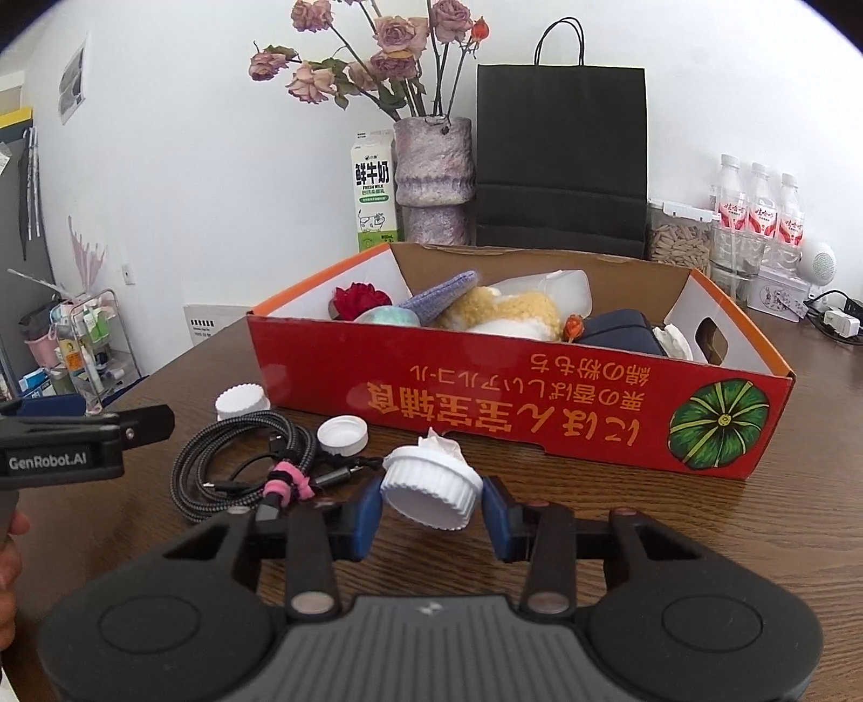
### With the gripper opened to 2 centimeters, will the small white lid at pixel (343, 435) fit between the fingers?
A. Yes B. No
B.

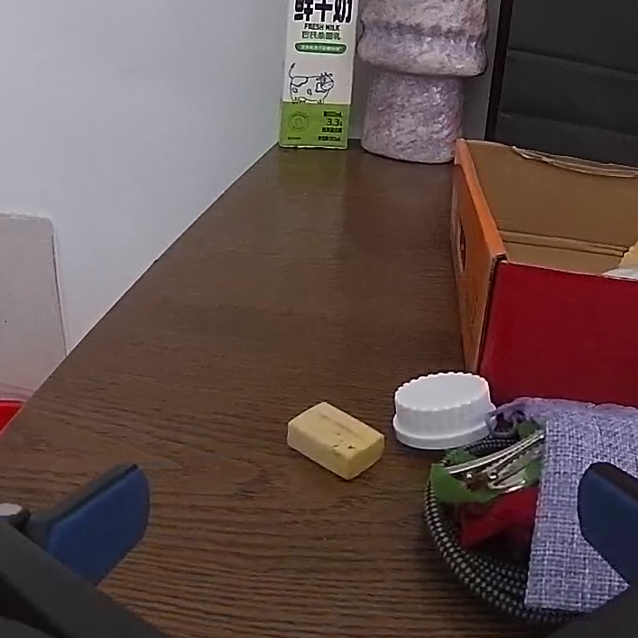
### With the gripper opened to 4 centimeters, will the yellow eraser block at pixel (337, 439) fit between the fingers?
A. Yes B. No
A.

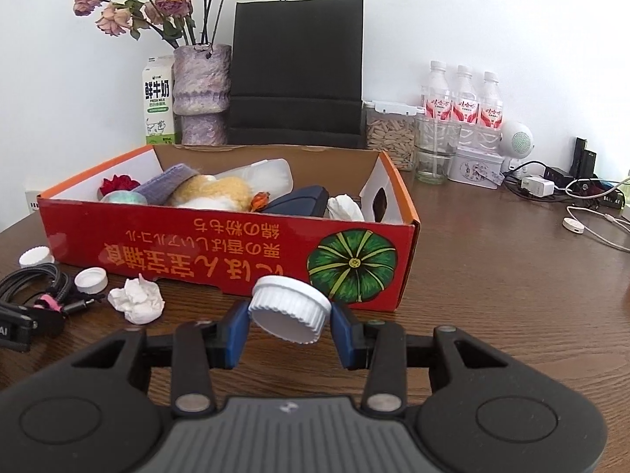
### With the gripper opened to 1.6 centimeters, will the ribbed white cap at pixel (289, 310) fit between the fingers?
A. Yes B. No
B.

